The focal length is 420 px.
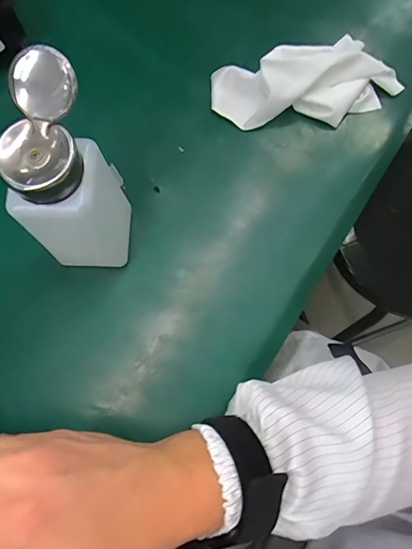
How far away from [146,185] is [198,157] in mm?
48

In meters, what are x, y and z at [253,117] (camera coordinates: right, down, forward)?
(0.039, -0.127, 0.343)

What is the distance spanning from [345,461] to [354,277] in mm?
408

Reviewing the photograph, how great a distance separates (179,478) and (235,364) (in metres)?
0.103

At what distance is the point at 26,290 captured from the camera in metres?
0.331

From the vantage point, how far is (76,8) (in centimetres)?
36.4

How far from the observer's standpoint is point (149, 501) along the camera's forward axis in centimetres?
20.7

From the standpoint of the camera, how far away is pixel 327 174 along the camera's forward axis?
1.124ft

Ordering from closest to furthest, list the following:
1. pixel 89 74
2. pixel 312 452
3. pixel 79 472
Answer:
1. pixel 79 472
2. pixel 312 452
3. pixel 89 74

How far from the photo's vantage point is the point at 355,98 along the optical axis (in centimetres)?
34.7

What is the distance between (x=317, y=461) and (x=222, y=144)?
0.798 feet

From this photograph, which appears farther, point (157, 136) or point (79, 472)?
point (157, 136)

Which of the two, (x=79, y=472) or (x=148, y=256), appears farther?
(x=148, y=256)

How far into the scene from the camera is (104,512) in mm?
196

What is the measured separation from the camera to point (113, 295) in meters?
0.327

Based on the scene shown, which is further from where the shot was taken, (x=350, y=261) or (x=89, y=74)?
(x=350, y=261)

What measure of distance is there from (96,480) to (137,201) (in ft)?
0.681

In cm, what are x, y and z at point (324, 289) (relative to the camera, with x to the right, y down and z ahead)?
(26.9, 3.5, 95.3)

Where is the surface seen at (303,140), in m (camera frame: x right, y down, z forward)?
(0.080, -0.109, 0.346)

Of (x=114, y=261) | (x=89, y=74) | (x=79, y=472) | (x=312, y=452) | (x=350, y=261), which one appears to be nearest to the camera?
(x=79, y=472)

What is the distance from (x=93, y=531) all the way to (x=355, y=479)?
0.466 feet

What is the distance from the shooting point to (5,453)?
0.203 meters

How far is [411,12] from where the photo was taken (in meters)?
0.453
